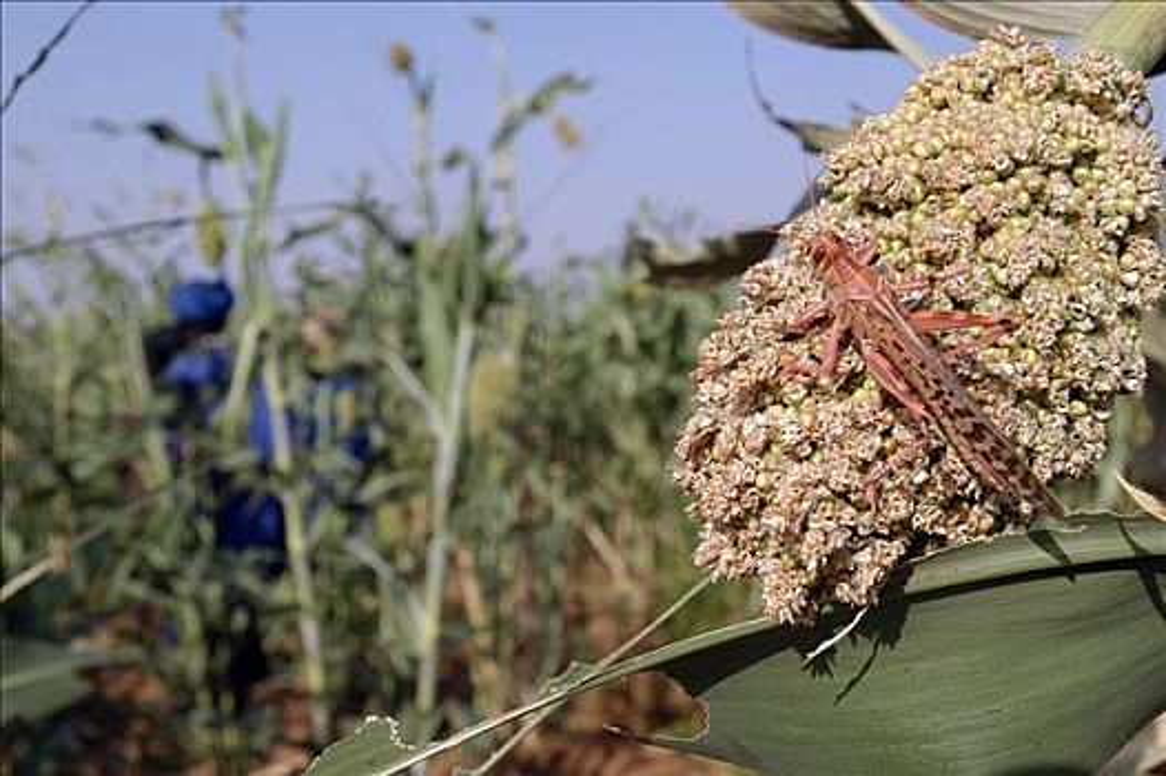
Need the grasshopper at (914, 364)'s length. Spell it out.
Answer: Sixty-five millimetres
